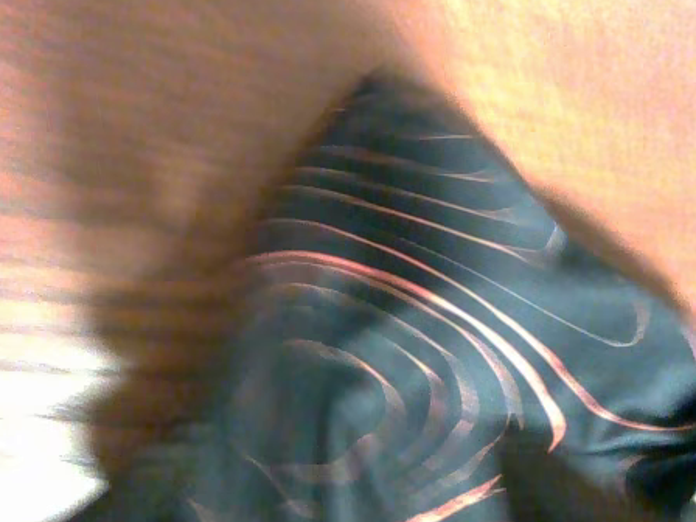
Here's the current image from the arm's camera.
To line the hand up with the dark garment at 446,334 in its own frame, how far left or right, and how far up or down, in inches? right 1.3 in / down 0.8 in
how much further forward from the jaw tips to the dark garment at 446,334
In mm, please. 66 mm
